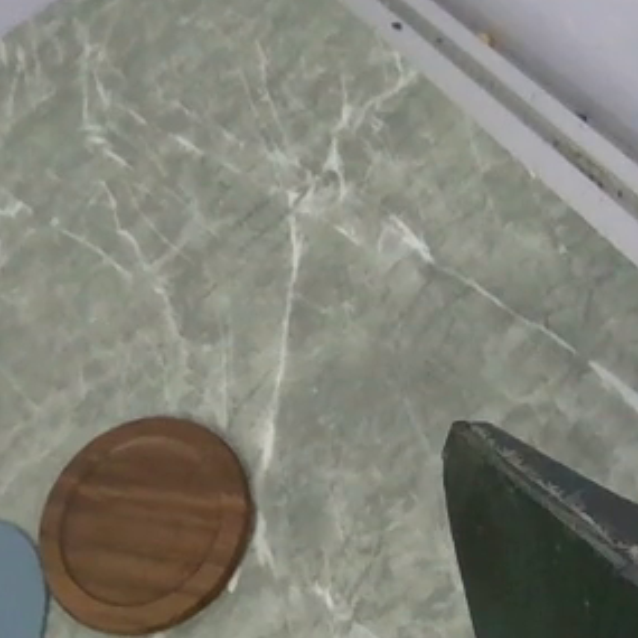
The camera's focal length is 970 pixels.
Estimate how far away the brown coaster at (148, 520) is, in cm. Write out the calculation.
Actual size ≈ 9.0 cm
Edge pixels: (45, 576), (247, 475)
Size in pixels = √((247 - 45)² + (576 - 475)²) = 226 px
Depth = focal length × actual size / size in pixels = 970 × 9.0 / 226 = 38.6 cm
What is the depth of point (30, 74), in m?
0.573
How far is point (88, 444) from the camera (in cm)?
41.5
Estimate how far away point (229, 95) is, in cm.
50.4
